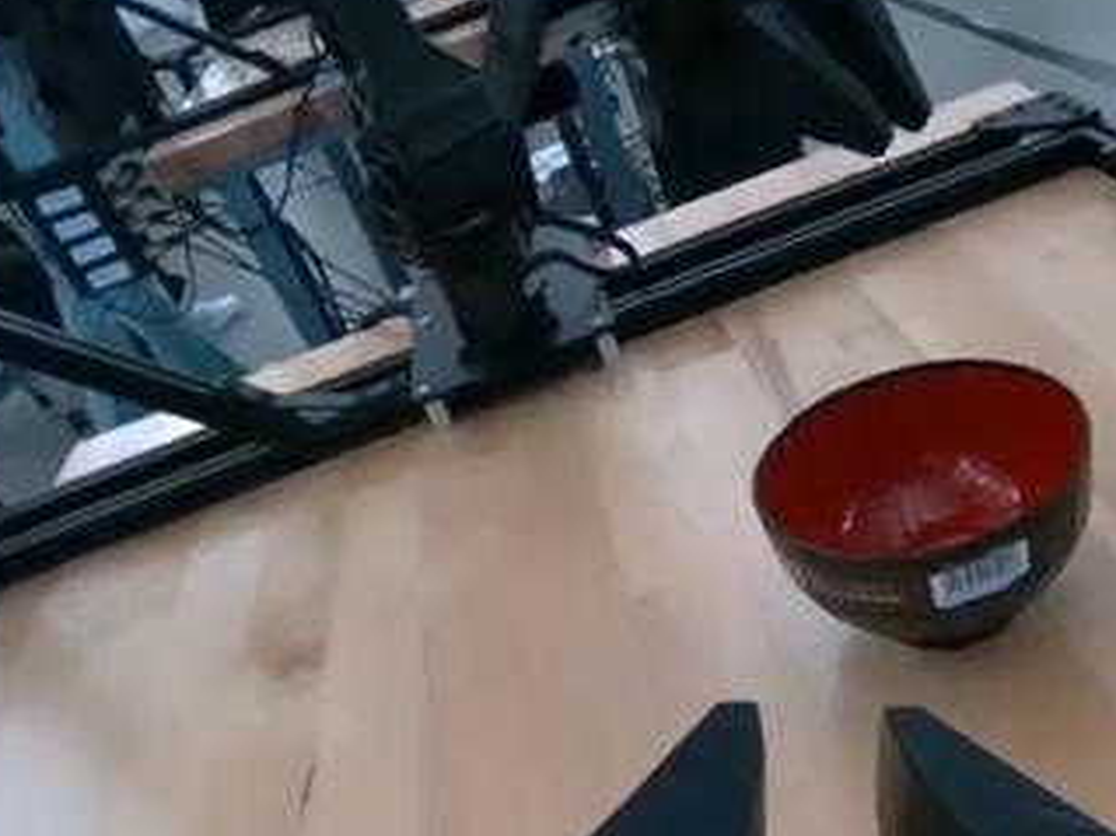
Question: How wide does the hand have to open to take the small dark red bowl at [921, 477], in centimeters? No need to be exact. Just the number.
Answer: 11

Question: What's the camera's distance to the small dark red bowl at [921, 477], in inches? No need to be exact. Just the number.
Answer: 17

